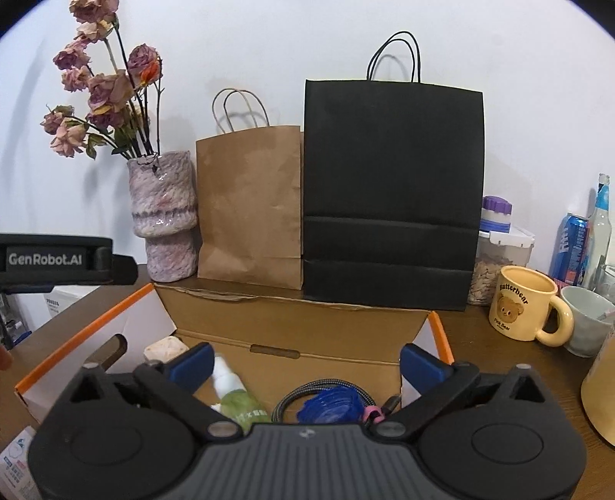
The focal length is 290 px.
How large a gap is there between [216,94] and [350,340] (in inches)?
19.61

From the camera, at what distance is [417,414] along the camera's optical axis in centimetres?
6.1

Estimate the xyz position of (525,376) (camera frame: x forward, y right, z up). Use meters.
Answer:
(0.070, 0.071, -0.033)

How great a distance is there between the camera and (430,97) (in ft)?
0.98

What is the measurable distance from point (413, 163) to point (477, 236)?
0.444 feet

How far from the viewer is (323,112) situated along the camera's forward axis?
1.116ft

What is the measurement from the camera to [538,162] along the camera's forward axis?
1.227 feet

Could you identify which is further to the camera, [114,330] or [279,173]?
[279,173]

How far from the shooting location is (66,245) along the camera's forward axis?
8.5 centimetres

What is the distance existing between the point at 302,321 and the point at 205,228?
314 mm

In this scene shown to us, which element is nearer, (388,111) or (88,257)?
(88,257)

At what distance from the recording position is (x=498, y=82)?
1.101ft

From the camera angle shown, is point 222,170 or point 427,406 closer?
point 427,406

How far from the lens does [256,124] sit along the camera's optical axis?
461mm

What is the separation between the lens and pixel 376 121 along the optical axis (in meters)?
0.33

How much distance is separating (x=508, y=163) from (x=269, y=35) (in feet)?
1.63

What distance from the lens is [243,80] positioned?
429 mm

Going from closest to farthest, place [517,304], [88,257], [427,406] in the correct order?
[427,406] < [88,257] < [517,304]

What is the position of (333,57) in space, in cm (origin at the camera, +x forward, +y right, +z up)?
(38.6, 4.2, 38.2)

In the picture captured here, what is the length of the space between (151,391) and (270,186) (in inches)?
16.20

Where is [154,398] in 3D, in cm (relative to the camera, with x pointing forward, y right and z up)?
(6.7, -4.4, -3.4)

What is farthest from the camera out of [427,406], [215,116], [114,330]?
[215,116]

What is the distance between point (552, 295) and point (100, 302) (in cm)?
72.1
